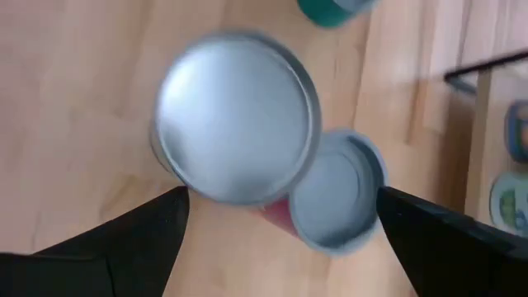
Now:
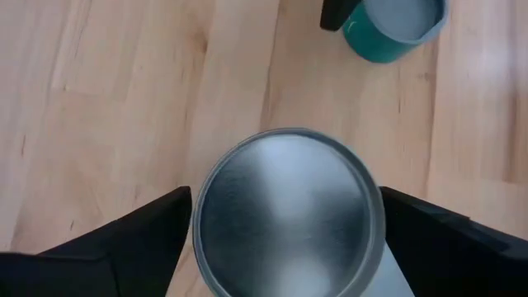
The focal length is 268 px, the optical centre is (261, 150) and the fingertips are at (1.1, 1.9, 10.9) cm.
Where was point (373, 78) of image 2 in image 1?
[316, 40]
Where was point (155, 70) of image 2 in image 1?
out of view
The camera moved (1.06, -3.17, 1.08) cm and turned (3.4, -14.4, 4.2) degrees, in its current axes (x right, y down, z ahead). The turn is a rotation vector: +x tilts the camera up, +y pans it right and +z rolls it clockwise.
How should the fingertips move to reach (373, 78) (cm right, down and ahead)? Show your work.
Match in image 1: (316, 40)
Lens distortion: small
Without the rotation = (316, 40) rotated by (-3.4, 14.4, -4.2) degrees = (381, 43)
Parallax in y = 43 - 78 = -35 px
Pixels from centre = 43 - 150 = -107 px
Depth = (focal length × move down - pixels from centre × move ahead) / parallax = (268 × (-3.17) - (-107) × 1.08) / (-35) = (-849.56 - (-115.56)) / (-35) = -734 / (-35) = 21.0 cm
Right of the camera = (x - centre x) × depth / focal length = (373 - 261) × 21.0 / 268 = 8.8 cm
Down from the camera = (y - centre y) × depth / focal length = (78 - 150) × 21.0 / 268 = -5.6 cm
Offset = (right, down, depth) - fingertips = (8.8, -5.6, 21.0) - (1.1, 1.9, 10.9) = (7.7, -7.5, 10.1) cm
Between the fingers? no
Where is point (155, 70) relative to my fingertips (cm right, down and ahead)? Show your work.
Match in image 1: out of view, so can't triangulate
Depth ≈ 17.9 cm
Right of the camera = (x - centre x) × depth / focal length = (155 - 261) × 17.9 / 268 = -7.1 cm
Down from the camera = (y - centre y) × depth / focal length = (70 - 150) × 17.9 / 268 = -5.3 cm
Offset = (right, down, depth) - fingertips = (-7.1, -5.3, 17.9) - (1.1, 1.9, 10.9) = (-8.2, -7.2, 7.0) cm
Between the fingers? no
